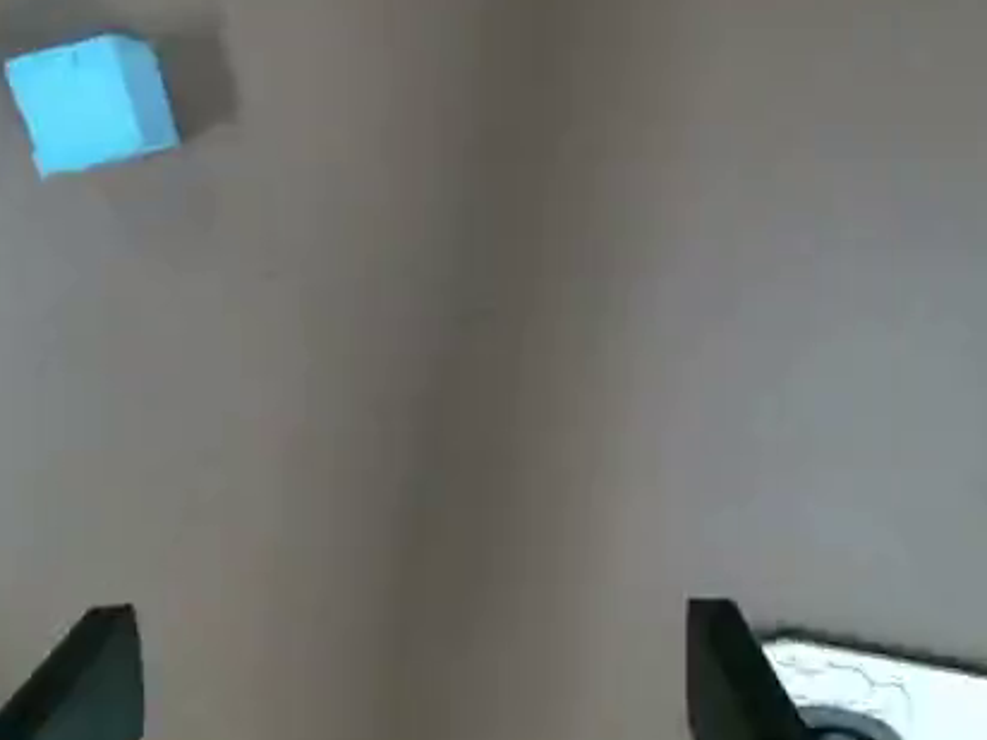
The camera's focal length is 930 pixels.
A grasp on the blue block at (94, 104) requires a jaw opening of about 7.6 centimetres.
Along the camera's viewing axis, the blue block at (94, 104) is 48.2 centimetres out.
